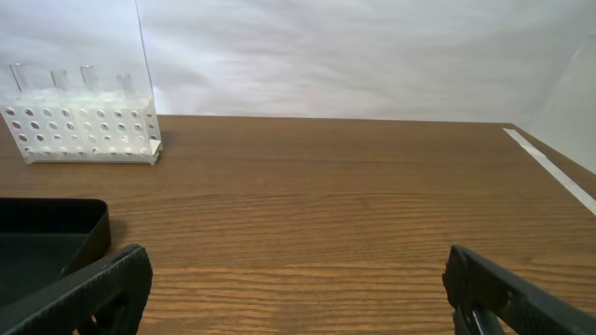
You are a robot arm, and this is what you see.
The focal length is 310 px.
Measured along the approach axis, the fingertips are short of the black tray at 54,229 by 14.5 centimeters.
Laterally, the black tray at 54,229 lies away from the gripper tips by 26.7 centimeters left.
